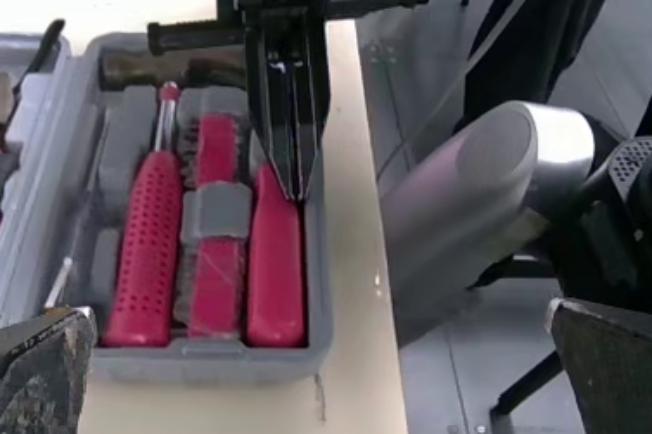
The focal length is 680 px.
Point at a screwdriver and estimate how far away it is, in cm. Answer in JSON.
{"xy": [149, 246], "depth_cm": 26.3}
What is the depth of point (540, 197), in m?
0.41
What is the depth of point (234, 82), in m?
0.34
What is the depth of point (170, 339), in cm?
24.4
